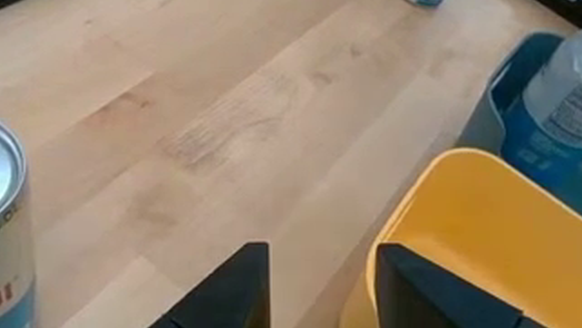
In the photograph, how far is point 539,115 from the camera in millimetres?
409

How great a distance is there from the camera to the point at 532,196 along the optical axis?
349 millimetres

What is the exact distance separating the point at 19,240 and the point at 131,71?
0.23 m

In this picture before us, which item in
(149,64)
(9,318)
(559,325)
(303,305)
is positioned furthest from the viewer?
(149,64)

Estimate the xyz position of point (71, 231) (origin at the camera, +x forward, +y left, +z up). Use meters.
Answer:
(0.328, 0.124, -0.038)

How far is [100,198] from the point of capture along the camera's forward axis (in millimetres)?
346

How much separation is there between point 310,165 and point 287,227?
57 mm

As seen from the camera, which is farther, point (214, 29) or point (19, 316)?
point (214, 29)

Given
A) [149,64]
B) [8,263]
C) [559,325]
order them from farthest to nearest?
[149,64] > [559,325] > [8,263]

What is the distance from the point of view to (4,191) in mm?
192

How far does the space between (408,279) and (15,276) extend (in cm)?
18.0

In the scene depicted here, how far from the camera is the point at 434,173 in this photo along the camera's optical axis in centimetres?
34.2

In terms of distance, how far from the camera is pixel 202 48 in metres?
0.45

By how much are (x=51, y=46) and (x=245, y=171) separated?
0.535 ft

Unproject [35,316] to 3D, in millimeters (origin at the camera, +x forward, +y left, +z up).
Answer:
(270, 120, -71)

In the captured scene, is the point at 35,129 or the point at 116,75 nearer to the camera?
the point at 35,129

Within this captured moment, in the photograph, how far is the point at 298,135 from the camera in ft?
1.40

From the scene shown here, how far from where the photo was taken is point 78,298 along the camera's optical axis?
0.31 metres

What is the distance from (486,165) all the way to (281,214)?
0.13m

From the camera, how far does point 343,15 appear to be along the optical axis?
1.752 feet

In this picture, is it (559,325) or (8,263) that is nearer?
(8,263)

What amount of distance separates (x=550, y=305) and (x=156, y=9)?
1.169 feet

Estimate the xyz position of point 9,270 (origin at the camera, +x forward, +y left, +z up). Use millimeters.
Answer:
(212, 103, -39)
